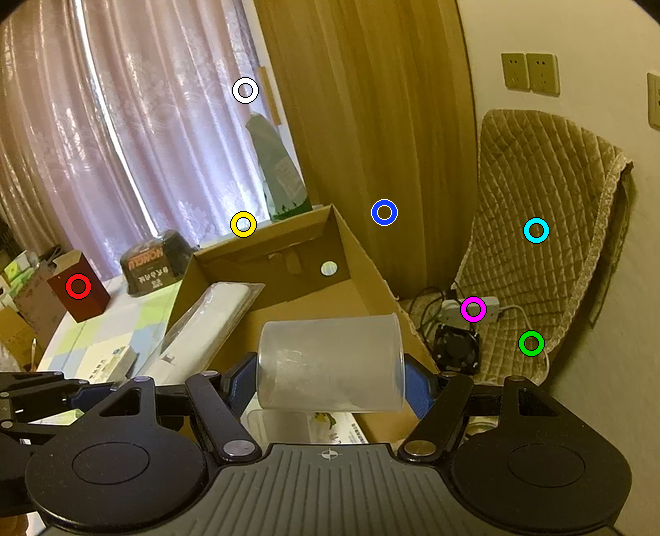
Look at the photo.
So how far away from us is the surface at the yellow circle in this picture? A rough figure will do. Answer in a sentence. The distance between the camera and the surface at the yellow circle comes out to 160 centimetres.
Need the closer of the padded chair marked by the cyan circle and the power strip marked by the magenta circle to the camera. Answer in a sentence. Between the padded chair marked by the cyan circle and the power strip marked by the magenta circle, the one more in the foreground is the padded chair.
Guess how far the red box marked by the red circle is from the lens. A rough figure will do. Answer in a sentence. The distance from the camera to the red box marked by the red circle is 54 centimetres.
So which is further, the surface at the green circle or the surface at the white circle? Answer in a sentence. Comparing the surface at the green circle with the surface at the white circle, the object at greater depth is the surface at the white circle.
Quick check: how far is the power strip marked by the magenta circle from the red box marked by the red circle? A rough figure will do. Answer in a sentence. The real-world distance between the power strip marked by the magenta circle and the red box marked by the red circle is approximately 96 centimetres.
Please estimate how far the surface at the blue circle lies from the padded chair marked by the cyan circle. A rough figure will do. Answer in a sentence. Going straight from the surface at the blue circle to the padded chair marked by the cyan circle covers 41 centimetres.
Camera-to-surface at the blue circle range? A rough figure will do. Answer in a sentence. The distance from the camera to the surface at the blue circle is 81 centimetres.
